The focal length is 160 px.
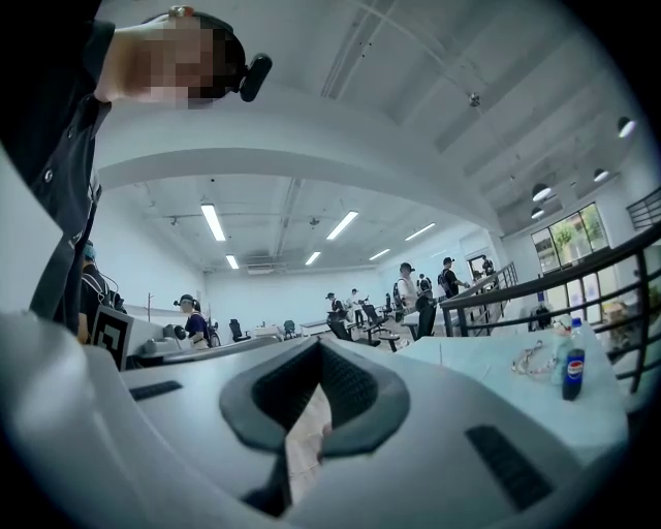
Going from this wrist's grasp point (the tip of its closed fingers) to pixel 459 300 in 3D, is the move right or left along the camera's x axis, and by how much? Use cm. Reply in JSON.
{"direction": "right", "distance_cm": 111.8}

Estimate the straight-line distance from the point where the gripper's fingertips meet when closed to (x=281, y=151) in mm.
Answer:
1095

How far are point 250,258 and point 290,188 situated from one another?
3761 mm

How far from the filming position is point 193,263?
14.275 ft

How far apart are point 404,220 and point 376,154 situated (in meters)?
4.75

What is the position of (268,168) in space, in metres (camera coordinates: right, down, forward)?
(-0.392, -0.659, 0.956)

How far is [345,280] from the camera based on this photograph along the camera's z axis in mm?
6518

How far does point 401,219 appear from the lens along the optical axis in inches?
204.68

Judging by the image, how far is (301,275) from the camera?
6.23 m

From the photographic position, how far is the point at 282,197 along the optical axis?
3.03 metres

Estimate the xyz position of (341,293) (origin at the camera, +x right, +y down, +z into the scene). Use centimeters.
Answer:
(70.6, 127.8, 641.0)

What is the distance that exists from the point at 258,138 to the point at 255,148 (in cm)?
11.2

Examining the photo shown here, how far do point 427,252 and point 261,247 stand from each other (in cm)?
604.8

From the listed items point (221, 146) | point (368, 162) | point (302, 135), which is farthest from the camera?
point (368, 162)

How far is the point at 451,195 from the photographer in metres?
1.80

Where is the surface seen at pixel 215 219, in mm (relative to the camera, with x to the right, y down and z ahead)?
(-1819, -733, 2248)

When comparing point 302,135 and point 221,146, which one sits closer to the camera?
point 221,146

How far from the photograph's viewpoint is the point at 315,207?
3.82 m

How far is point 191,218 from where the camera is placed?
282.7cm

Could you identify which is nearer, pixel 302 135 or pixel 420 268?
pixel 302 135

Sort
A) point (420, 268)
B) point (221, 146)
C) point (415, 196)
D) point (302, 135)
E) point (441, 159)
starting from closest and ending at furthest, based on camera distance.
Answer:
1. point (221, 146)
2. point (302, 135)
3. point (415, 196)
4. point (441, 159)
5. point (420, 268)

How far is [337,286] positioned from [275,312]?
2686 mm

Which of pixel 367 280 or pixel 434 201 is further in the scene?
pixel 367 280

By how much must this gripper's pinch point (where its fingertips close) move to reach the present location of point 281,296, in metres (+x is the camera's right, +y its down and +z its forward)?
(-1.644, 1.202, 5.706)

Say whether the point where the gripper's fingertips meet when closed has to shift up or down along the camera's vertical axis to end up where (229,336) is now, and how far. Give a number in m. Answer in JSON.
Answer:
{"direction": "down", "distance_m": 2.611}

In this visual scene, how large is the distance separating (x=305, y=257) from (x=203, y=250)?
367.3 centimetres

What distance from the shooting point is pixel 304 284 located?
20.279 feet
